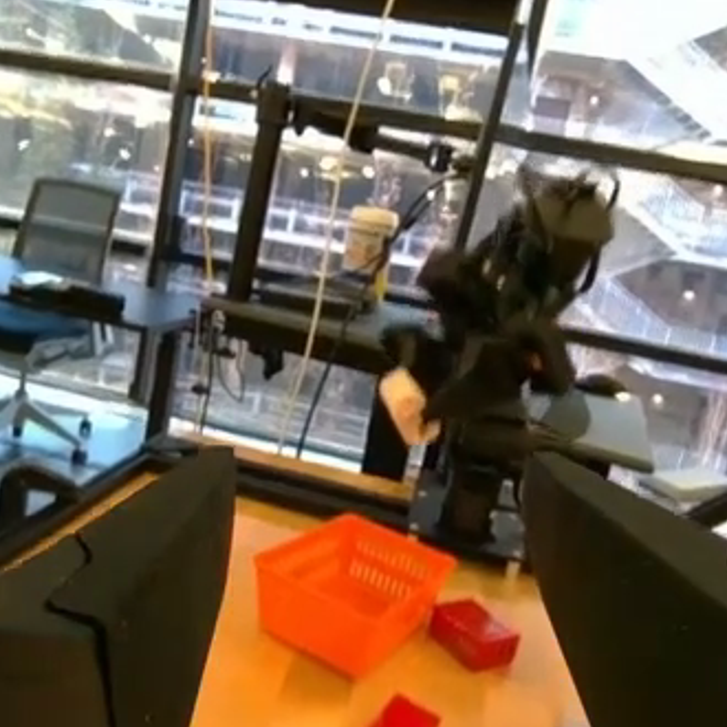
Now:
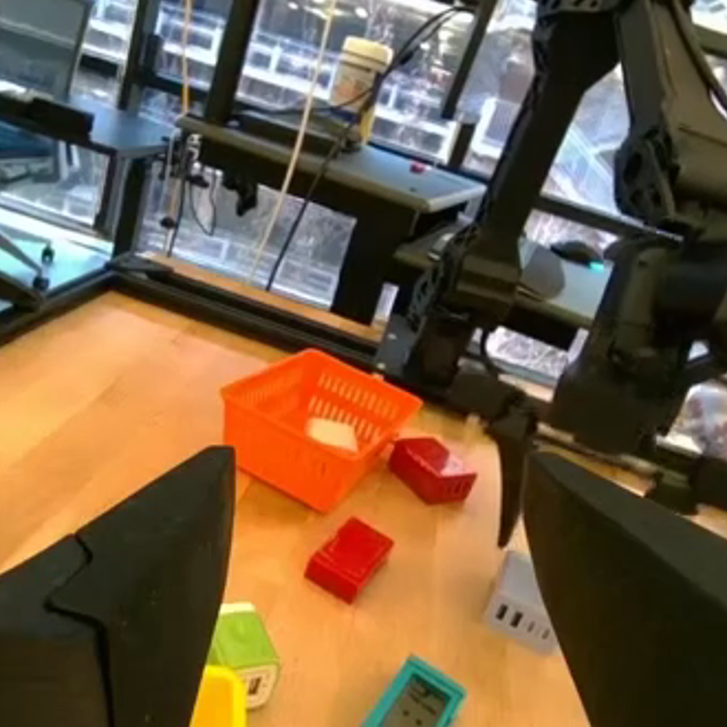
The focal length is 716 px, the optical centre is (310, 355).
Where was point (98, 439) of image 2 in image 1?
hidden
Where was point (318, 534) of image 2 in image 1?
[363, 714]
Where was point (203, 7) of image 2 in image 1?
[222, 181]
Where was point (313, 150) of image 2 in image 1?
[332, 315]
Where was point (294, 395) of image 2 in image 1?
[328, 560]
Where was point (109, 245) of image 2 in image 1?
[143, 412]
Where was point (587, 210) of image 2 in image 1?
[608, 336]
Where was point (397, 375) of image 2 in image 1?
[431, 534]
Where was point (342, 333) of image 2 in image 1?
[374, 495]
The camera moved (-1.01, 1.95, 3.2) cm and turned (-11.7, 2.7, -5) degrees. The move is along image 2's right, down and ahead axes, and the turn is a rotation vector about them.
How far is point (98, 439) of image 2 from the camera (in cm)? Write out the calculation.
Same point in image 1: hidden, so can't triangulate
Depth ≈ 51.3 cm
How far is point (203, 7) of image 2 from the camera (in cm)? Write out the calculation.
Same point in image 1: (222, 181)
Lens distortion: small
Without the rotation = (222, 181) rotated by (11.7, -2.7, 5) degrees = (203, 5)
Parallax in y = 5 − 7 = -2 px, too small to triangulate
Depth ≈ 320.8 cm
